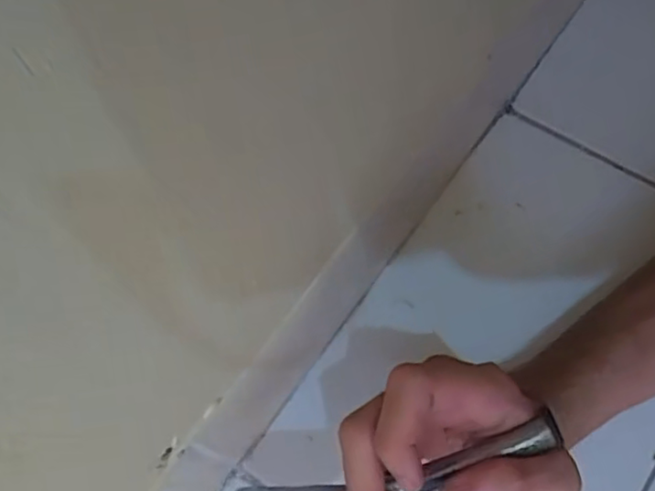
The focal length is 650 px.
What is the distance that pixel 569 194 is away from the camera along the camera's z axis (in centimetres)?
42.3

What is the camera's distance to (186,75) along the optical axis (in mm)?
377

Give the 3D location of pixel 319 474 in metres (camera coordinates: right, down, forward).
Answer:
(-0.004, 0.134, 0.366)

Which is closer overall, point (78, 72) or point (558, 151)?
point (78, 72)

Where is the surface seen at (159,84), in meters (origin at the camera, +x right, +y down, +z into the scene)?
(-0.095, -0.091, 0.381)

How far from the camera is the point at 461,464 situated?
26.1cm

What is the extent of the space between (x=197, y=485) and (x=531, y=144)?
0.31 meters

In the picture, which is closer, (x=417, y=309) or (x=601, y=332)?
(x=601, y=332)

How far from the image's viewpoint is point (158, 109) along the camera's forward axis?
15.42 inches

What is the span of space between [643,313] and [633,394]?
0.04 m

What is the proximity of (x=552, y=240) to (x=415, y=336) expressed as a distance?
0.355 ft

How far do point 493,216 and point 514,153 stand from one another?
0.05 m

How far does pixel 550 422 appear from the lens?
262 mm

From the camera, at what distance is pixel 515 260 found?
40.6cm

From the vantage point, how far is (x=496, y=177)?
16.87 inches

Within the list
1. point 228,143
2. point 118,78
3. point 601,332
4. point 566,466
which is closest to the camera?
point 566,466

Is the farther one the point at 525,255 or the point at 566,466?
the point at 525,255

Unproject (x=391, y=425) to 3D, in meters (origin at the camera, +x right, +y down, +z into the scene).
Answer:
(0.024, 0.067, 0.236)

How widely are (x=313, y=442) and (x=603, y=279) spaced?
20.4 centimetres

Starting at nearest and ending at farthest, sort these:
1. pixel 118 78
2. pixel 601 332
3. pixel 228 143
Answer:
pixel 601 332 < pixel 118 78 < pixel 228 143

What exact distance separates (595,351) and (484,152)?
161mm

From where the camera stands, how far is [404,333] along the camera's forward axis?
39.4cm

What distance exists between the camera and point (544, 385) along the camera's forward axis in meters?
0.33
